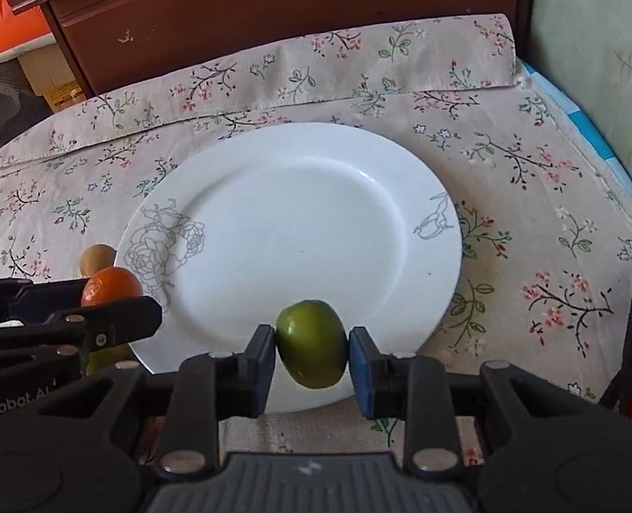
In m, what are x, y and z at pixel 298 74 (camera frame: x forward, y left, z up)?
(0.339, 0.014, 0.153)

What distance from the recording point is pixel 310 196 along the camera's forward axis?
0.896 feet

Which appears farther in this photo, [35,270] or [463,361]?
[35,270]

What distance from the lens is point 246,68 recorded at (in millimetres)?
335

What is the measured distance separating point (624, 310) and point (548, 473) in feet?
0.67

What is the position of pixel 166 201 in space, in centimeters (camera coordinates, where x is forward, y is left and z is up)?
(27.8, 10.2, 3.7)

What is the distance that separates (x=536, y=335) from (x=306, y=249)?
5.45 inches

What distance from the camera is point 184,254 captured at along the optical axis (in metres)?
0.26

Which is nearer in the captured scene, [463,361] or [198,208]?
[463,361]

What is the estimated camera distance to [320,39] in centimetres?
32.8

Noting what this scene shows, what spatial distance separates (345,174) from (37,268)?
0.24 m

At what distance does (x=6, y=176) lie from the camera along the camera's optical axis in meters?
0.36

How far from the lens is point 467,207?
25.9 cm

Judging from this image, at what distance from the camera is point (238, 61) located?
0.34 meters

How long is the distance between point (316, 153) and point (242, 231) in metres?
0.08

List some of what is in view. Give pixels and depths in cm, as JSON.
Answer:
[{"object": "green fruit", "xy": [312, 352], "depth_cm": 13.6}, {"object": "empty plate", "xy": [292, 217], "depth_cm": 26.4}]

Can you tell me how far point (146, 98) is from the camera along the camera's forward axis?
0.34 meters

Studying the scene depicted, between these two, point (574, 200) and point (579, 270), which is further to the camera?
point (574, 200)
